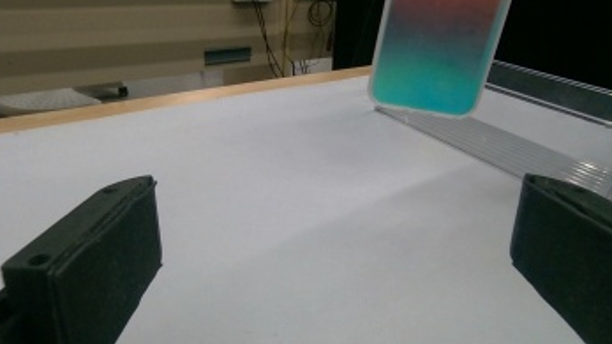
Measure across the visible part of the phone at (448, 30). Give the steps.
Physical span ≈ 6.7 cm
Edges: (384, 18), (496, 40)
Span in the image = √((496 - 384)² + (40 - 18)²) = 114 px
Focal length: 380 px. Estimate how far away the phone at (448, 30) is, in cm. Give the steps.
Depth = focal length × physical span / span in the image = 380 × 6.7 / 114 = 22.3 cm
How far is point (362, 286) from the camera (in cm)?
22.2
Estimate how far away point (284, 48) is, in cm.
165.1
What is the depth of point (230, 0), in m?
1.434
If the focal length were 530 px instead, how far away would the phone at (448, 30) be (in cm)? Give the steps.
Depth = focal length × physical span / span in the image = 530 × 6.7 / 114 = 31.1 cm
